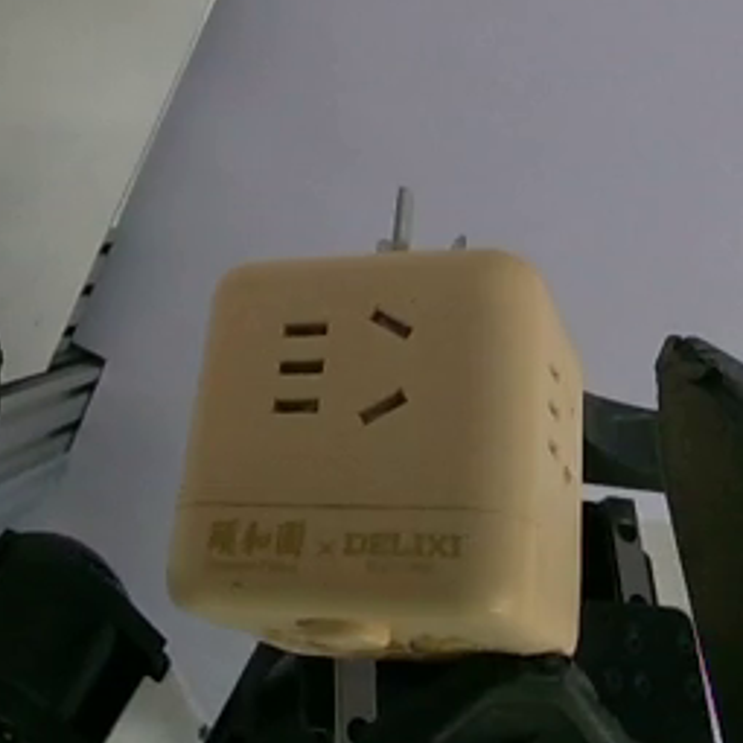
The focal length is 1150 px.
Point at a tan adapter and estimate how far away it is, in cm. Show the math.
Position in the image: (383, 458)
Endpoints: (375, 254), (375, 657)
Apparent span = 657 - 254 = 403 px
Real span ~ 6.2 cm
Depth = focal length * real span / apparent span = 1150 * 6.2 / 403 = 17.7 cm
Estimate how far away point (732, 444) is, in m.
0.116
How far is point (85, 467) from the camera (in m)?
0.772
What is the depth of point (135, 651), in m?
0.465
